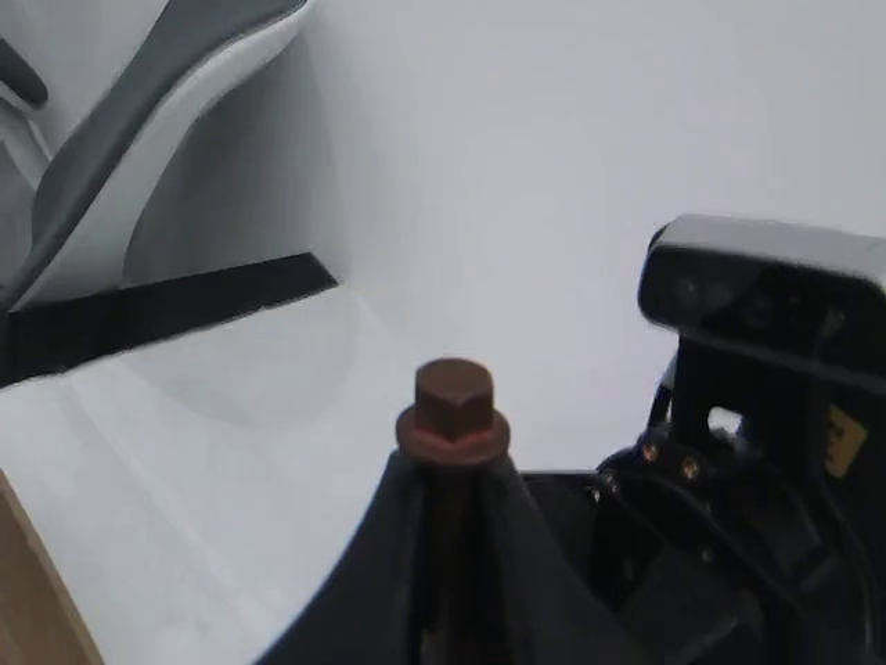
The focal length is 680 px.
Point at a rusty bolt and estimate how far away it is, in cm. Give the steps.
Position in the image: (453, 410)
Edges: (453, 359), (453, 463)
Size in pixels = 463 - 359 = 104 px
Actual size ≈ 1.6 cm
Depth = focal length × actual size / size in pixels = 680 × 1.6 / 104 = 10.5 cm
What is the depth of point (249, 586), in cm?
41.2
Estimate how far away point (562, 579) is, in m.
0.084
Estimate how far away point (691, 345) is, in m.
0.189
